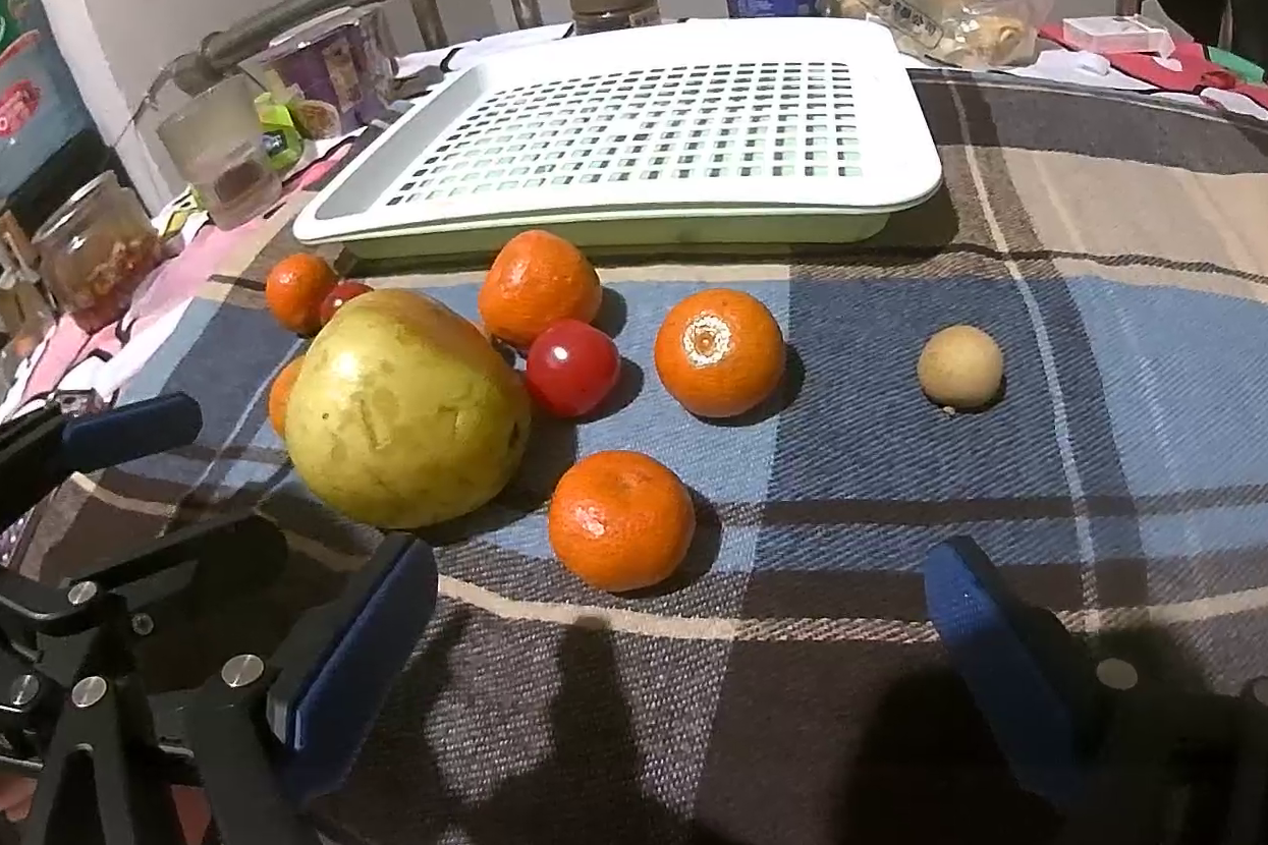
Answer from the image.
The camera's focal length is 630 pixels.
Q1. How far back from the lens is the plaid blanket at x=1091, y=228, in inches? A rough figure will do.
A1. around 9 in

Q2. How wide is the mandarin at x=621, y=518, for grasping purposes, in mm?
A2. around 35 mm

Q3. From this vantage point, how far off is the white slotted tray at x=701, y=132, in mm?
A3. around 324 mm

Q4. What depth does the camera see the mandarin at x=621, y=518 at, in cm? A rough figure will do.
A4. around 14 cm

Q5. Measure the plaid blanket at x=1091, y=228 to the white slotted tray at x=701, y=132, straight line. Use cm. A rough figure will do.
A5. around 21 cm

